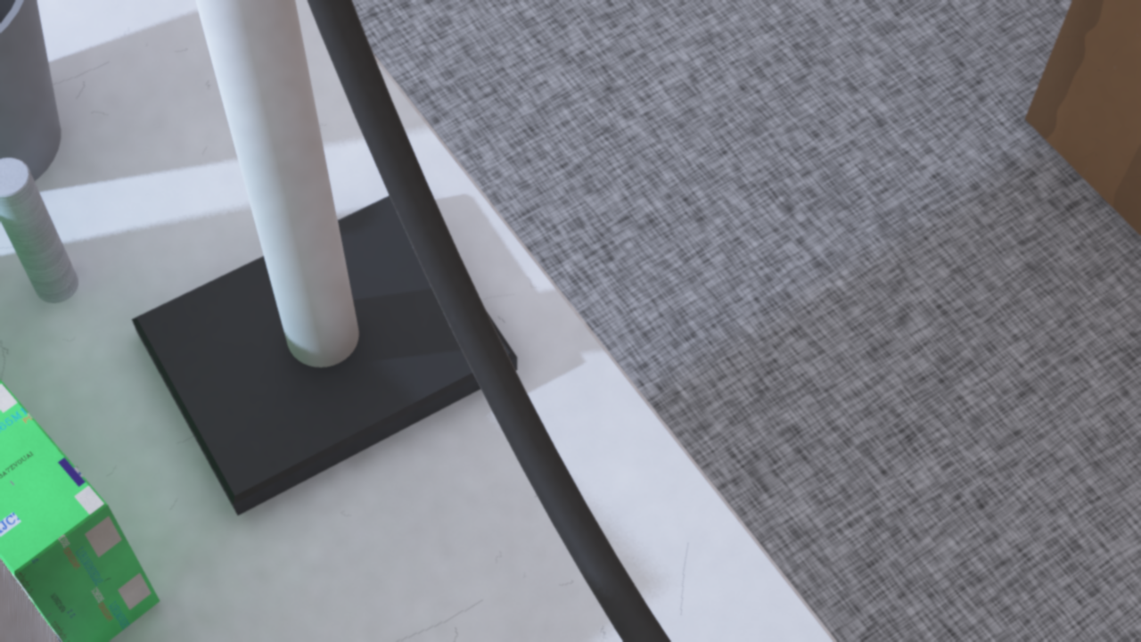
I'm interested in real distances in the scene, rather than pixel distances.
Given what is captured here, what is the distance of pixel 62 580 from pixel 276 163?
0.160 meters

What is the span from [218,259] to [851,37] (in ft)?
3.767

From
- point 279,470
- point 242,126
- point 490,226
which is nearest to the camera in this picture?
point 242,126

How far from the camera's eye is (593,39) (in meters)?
1.759

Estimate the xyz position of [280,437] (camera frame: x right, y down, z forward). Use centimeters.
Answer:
(-11.2, 4.5, 67.6)

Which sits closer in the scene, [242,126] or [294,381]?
[242,126]

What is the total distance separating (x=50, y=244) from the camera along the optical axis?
0.689 m

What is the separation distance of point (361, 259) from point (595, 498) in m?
0.138

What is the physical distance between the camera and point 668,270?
1.627 meters

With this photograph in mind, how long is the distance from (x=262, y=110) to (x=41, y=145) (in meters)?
0.232

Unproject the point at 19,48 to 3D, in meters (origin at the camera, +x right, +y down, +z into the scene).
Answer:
(-0.213, -0.105, 0.678)

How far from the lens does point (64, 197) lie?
2.452ft

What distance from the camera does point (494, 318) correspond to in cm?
72.0

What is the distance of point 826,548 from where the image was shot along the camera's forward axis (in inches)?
58.75

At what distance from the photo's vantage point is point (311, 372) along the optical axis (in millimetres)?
690

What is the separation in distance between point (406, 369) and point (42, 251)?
15.0cm

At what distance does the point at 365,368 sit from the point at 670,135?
1.046m

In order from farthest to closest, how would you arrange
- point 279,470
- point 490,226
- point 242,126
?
point 490,226
point 279,470
point 242,126

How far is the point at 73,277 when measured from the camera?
71.8 centimetres

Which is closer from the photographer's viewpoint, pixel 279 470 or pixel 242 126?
pixel 242 126

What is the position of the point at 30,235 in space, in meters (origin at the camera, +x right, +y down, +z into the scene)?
(-0.209, -0.033, 0.677)

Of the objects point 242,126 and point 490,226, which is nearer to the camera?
point 242,126

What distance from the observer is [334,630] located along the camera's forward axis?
2.145 ft
